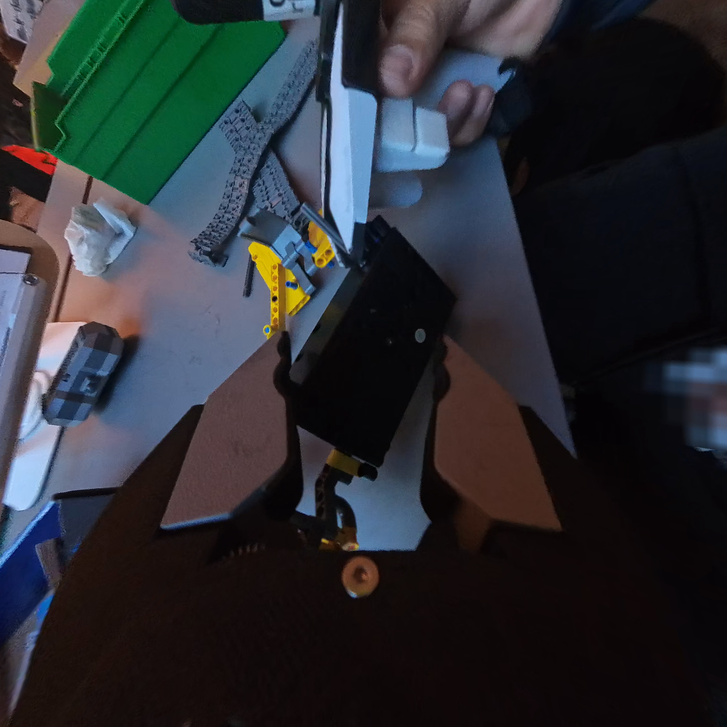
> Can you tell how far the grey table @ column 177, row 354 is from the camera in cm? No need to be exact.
30 cm
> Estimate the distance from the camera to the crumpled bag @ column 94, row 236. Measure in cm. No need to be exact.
39 cm
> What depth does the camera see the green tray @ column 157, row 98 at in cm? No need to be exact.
33 cm
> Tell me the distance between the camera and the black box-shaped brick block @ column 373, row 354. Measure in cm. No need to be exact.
15 cm
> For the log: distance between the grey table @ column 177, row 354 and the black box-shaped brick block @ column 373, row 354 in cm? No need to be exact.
24 cm
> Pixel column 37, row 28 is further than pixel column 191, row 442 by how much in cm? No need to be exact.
51 cm
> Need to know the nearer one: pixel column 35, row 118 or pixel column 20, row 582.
pixel column 20, row 582
